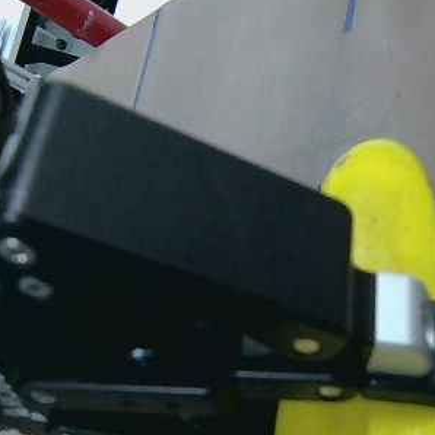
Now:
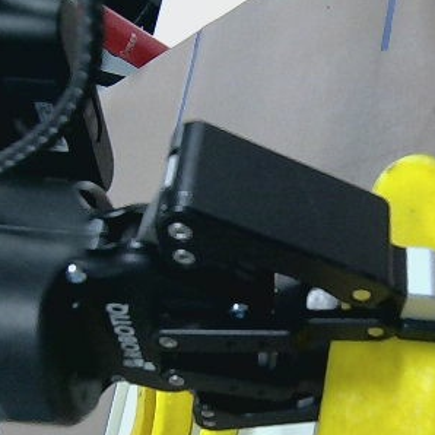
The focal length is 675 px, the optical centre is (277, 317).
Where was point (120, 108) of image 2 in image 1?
hidden
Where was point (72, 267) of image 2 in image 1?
moved
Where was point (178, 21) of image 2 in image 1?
[138, 0]
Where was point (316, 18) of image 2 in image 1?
out of view
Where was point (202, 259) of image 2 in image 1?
moved
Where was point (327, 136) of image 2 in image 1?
[287, 120]
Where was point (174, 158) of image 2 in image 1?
moved
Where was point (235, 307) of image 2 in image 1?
moved
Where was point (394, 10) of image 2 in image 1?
out of view
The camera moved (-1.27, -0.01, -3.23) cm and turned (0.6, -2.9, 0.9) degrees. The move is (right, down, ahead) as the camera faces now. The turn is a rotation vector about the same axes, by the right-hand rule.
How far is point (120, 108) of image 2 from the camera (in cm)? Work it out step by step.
Same point in image 1: hidden, so can't triangulate
Depth ≈ 120.1 cm
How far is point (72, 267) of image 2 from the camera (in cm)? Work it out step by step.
Same point in image 1: it moved, so can't triangulate
Depth ≈ 18.5 cm
